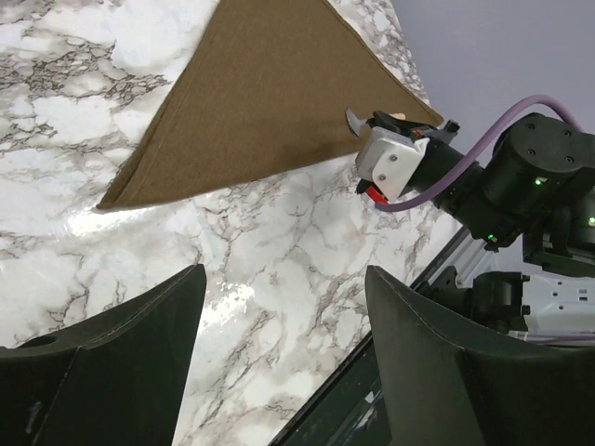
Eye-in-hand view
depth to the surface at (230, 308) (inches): 14.6
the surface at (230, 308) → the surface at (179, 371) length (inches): 10.0
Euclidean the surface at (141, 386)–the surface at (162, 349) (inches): 0.5
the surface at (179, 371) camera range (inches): 4.7
